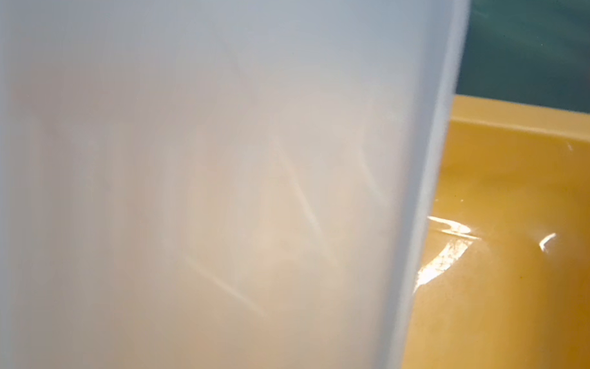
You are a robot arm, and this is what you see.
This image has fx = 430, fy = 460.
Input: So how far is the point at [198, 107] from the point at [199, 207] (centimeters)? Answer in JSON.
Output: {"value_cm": 1.4}
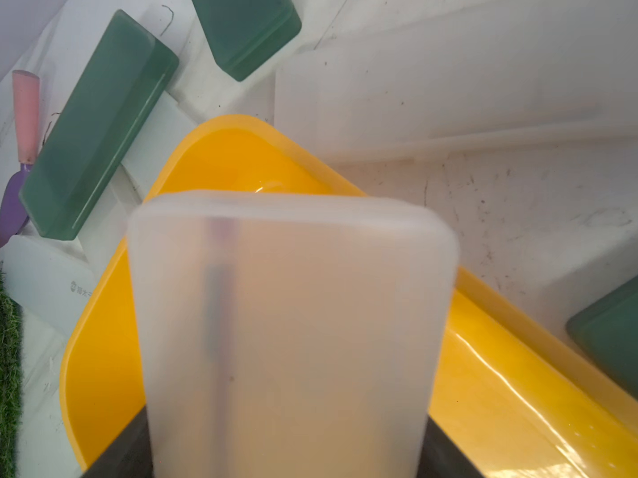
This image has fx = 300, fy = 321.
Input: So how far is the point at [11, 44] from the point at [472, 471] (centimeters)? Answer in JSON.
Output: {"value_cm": 65.6}
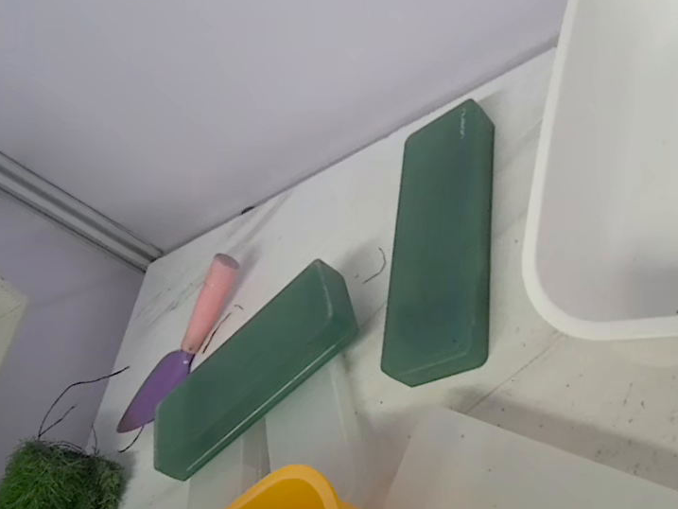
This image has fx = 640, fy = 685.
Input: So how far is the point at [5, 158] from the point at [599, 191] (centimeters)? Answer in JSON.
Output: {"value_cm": 73.2}
